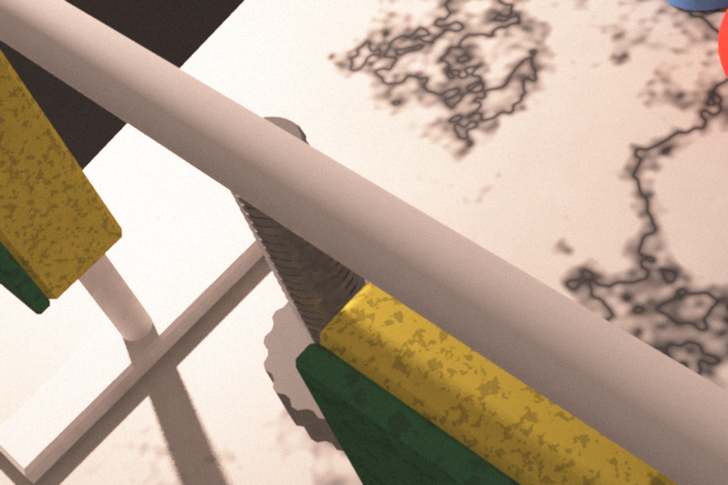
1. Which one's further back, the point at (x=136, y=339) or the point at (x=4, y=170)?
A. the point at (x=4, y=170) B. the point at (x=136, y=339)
B.
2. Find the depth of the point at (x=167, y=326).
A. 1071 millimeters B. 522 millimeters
B.
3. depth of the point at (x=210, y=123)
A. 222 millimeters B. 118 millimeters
A.
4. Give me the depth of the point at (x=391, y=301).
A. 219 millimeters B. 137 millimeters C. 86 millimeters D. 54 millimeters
A.
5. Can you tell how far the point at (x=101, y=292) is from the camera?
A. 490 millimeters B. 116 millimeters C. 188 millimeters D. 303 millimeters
A.
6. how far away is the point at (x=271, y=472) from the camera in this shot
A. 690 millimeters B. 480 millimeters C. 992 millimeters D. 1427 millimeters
B.
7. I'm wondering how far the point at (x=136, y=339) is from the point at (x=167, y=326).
15 millimeters
